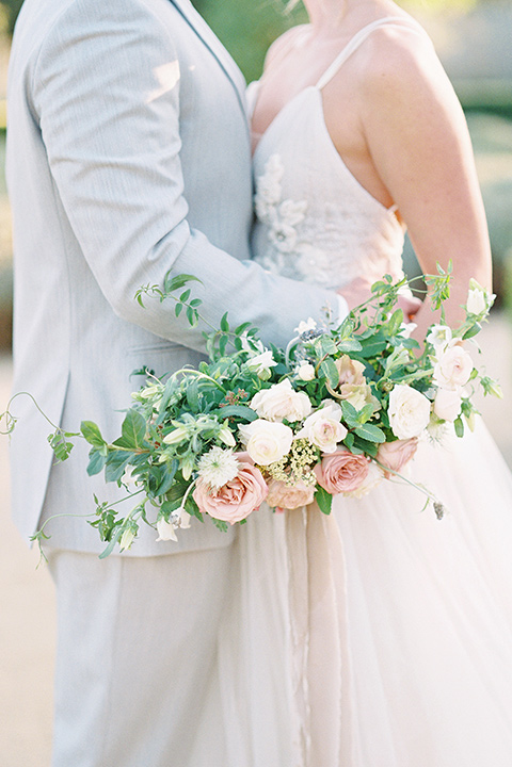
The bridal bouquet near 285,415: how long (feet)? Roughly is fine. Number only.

2

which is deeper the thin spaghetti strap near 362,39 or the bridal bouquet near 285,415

thin spaghetti strap

